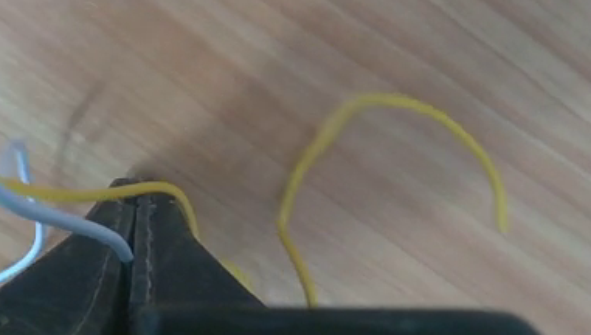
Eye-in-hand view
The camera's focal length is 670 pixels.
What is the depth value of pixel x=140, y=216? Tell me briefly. Approximately 11.5 centimetres.
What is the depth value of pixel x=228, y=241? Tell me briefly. Approximately 15.0 centimetres.
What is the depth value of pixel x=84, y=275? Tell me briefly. Approximately 8.7 centimetres.
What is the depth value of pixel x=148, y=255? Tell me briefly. Approximately 9.7 centimetres.
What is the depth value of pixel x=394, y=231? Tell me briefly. Approximately 15.1 centimetres.
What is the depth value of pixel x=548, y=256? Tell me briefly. Approximately 15.6 centimetres.
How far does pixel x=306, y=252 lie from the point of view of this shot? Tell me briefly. Somewhere near 15.2 centimetres.
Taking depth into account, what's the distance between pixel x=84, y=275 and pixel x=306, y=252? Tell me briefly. Around 7.2 centimetres.
